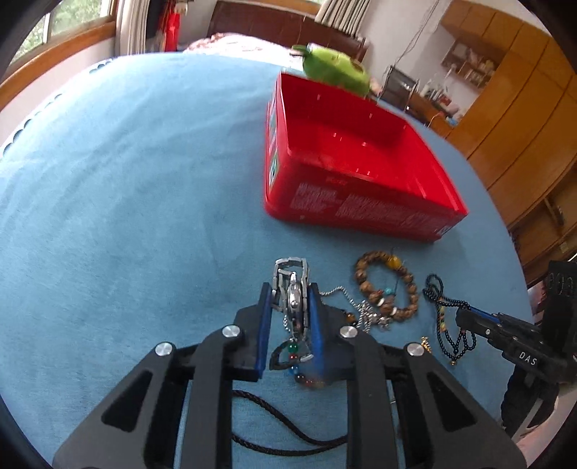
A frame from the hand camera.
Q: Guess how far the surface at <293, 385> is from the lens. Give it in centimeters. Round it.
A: 13 cm
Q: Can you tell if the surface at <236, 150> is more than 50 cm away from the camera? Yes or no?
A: No
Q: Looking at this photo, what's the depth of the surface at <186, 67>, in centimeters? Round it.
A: 35 cm
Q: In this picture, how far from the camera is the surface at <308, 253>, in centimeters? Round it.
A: 19 cm
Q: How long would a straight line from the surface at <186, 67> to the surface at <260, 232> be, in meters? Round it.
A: 0.46 m
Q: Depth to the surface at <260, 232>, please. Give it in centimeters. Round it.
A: 19 cm
